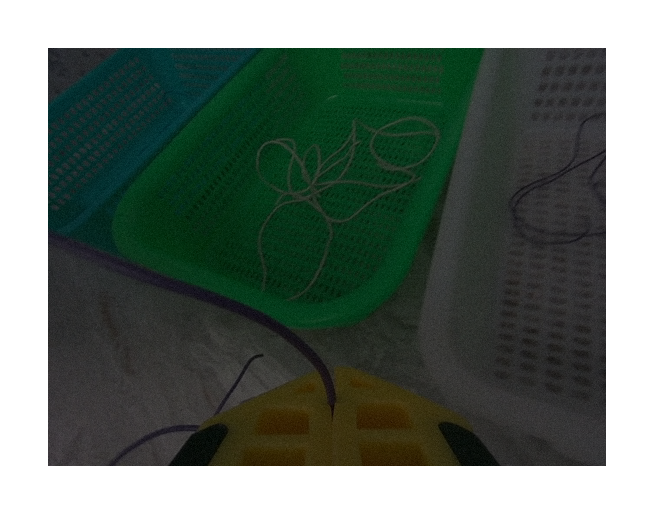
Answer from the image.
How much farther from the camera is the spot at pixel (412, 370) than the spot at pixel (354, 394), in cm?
Roughly 18.5 centimeters.
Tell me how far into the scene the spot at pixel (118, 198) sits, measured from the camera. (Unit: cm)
Roughly 30.7 centimeters.
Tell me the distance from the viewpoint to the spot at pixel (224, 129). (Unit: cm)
Roughly 36.6 centimeters.
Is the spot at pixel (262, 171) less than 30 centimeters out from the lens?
Nope.
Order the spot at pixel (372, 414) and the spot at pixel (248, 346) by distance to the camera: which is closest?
The spot at pixel (372, 414).
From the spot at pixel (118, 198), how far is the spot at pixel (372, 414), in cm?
Roughly 32.2 centimeters.
